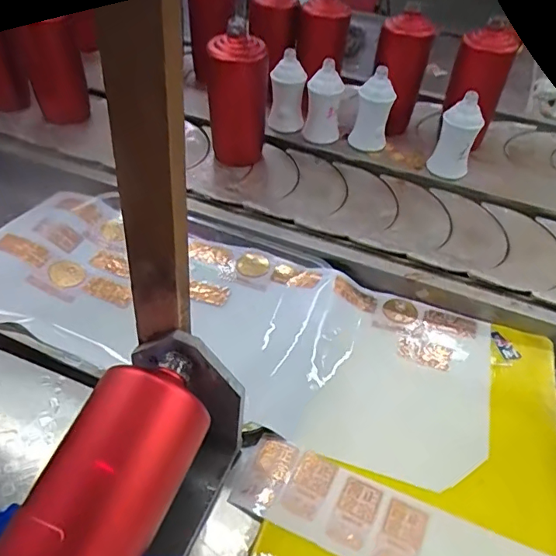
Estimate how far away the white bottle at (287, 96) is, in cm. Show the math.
Endpoints: (290, 47), (284, 133)
Actual size ~ 14.4 cm
Size in pixels = sqrt((290 - 284)**2 + (133 - 47)**2) = 86 px
Focal length ~ 500 px
Distance from the camera = focal length * actual size / size in pixels = 500 * 14.4 / 86 = 83.7 cm
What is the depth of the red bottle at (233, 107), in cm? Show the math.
Endpoints: (237, 36), (237, 166)
Actual size ~ 19.5 cm
Size in pixels = 166 - 36 = 130 px
Distance from the camera = focal length * actual size / size in pixels = 500 * 19.5 / 130 = 75.0 cm
